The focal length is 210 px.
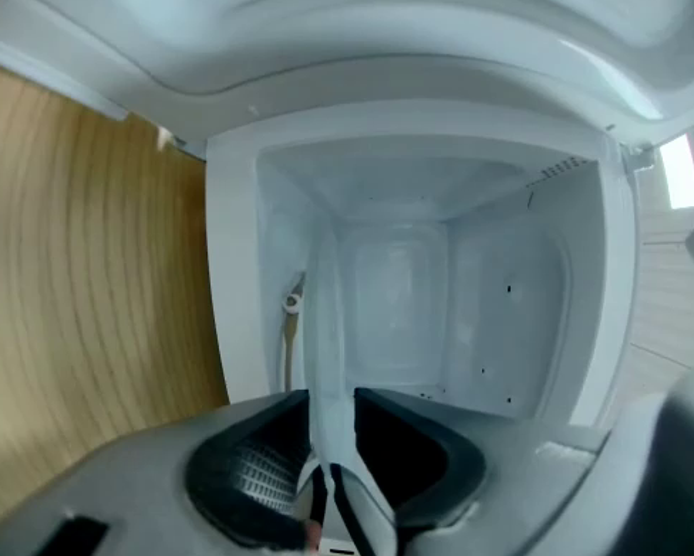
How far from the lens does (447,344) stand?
1.089ft

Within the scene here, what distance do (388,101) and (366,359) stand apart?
34.7 centimetres

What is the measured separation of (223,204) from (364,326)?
0.970ft

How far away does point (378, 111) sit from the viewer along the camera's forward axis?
79 mm

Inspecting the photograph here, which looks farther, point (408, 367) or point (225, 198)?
point (408, 367)

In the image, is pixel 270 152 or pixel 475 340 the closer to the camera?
pixel 270 152

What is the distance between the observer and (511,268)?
0.204 meters

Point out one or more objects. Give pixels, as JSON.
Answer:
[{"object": "turntable plate", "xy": [327, 333]}]

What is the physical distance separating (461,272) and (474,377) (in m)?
0.150

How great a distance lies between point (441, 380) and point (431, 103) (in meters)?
0.386

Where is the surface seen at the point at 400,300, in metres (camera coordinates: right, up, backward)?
(0.086, -0.036, -0.342)

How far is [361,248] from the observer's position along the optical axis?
1.097 ft

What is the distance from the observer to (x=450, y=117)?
3.08 inches

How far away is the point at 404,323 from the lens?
344mm

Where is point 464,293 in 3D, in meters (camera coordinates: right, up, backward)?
(0.171, -0.021, -0.296)

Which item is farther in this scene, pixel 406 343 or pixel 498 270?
pixel 406 343

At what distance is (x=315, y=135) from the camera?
0.083 metres

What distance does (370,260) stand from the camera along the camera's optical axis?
0.338 meters
